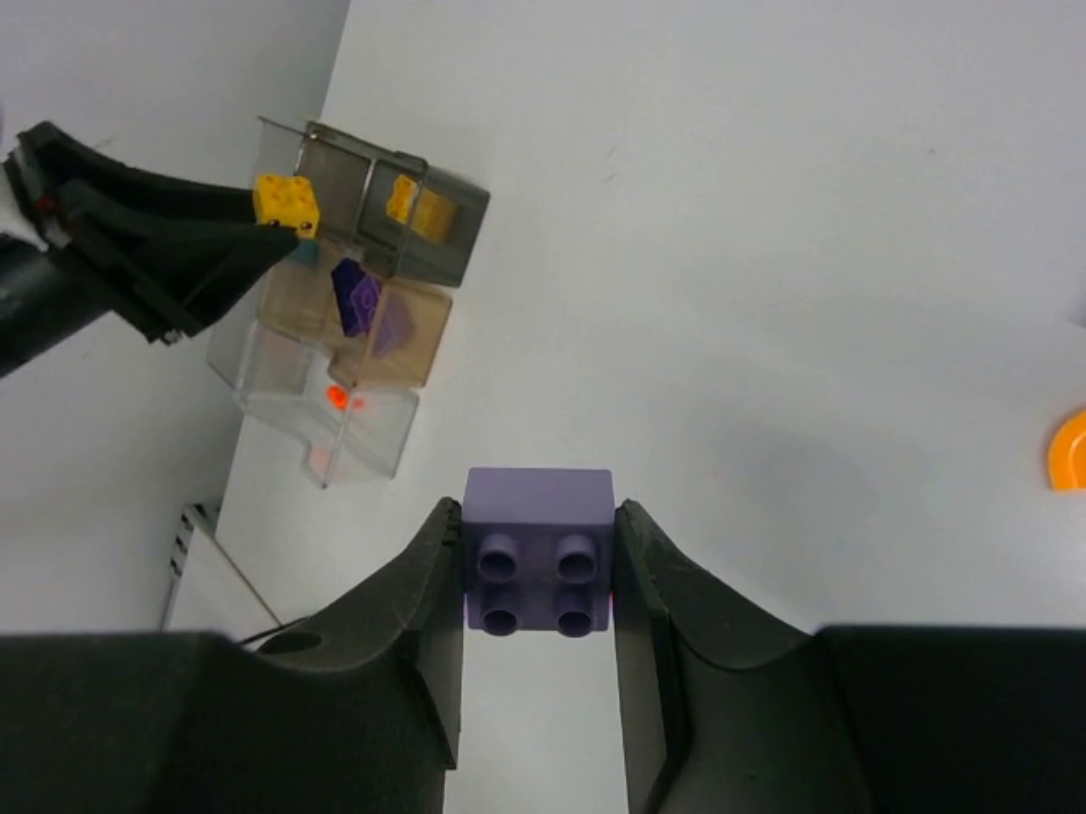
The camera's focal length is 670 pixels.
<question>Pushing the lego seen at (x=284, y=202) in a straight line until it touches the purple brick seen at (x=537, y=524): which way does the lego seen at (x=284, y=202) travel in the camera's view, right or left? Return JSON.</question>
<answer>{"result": "right"}</answer>
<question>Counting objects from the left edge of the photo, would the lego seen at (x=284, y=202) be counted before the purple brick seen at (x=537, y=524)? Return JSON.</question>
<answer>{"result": "yes"}</answer>
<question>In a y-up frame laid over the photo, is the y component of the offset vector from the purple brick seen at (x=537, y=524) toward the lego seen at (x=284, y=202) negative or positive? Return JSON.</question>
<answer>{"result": "positive"}</answer>
